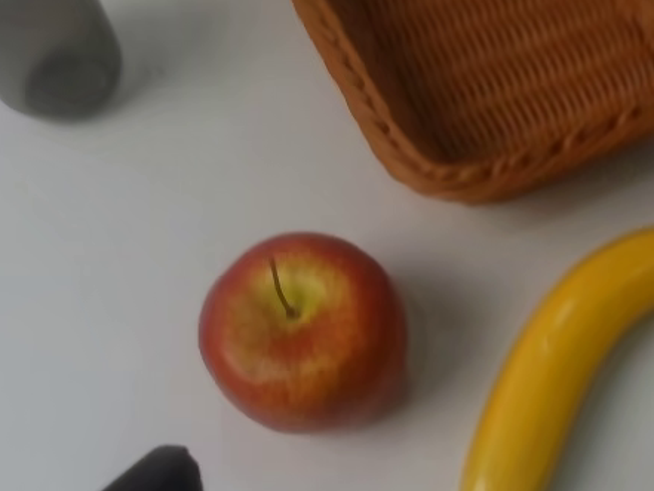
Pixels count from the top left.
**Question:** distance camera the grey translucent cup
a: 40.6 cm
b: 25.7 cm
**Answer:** a

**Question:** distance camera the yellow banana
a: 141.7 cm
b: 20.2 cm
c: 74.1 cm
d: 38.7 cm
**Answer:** d

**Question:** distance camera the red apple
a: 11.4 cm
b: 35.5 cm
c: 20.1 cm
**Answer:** b

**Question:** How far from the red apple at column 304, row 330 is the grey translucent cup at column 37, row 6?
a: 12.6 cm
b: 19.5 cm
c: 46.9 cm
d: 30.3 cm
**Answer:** b

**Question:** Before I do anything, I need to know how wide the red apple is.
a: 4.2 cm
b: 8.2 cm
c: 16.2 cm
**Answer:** b

